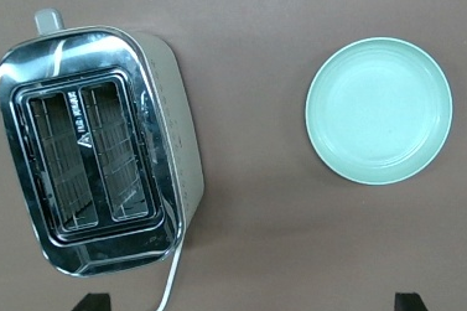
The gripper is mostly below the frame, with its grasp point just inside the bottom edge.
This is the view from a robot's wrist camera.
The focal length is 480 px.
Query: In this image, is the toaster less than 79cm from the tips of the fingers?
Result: yes
